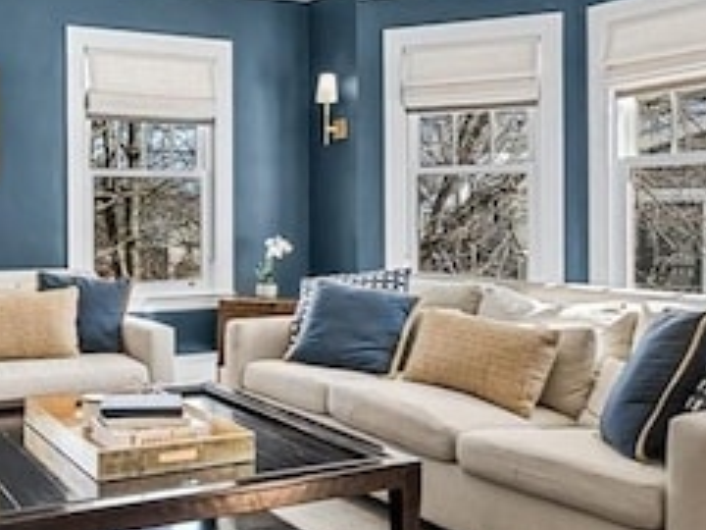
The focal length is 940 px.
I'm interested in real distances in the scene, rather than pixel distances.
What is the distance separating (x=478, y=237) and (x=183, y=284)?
1.73 m

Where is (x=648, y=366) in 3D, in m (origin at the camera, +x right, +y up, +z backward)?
(0.80, -0.28, -2.87)

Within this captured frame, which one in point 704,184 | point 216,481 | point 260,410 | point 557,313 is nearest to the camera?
point 216,481

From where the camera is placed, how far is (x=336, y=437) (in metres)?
2.79

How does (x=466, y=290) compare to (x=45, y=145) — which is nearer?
(x=466, y=290)

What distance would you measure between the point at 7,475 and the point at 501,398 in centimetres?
176

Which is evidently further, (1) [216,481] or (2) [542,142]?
(2) [542,142]

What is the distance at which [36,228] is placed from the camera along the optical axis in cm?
491

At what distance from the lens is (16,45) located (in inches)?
189

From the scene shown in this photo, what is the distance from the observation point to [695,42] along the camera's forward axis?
15.3ft

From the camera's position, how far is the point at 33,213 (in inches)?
193

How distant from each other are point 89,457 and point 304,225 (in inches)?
150

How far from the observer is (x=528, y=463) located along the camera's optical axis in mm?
2837

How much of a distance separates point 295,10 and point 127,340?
267 cm

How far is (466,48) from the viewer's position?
5449 millimetres

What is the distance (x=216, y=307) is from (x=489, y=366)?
8.08 ft

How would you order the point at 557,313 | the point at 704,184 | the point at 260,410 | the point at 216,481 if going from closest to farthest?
the point at 216,481 → the point at 260,410 → the point at 557,313 → the point at 704,184

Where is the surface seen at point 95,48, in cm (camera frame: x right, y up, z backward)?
(-145, 122, -508)

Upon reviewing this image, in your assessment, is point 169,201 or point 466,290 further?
point 169,201

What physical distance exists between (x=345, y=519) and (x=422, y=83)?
2876mm

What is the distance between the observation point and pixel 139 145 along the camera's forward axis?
17.7 feet

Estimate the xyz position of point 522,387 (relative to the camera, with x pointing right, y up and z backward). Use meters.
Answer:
(0.54, -0.41, -3.40)

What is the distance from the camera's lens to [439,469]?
318 cm
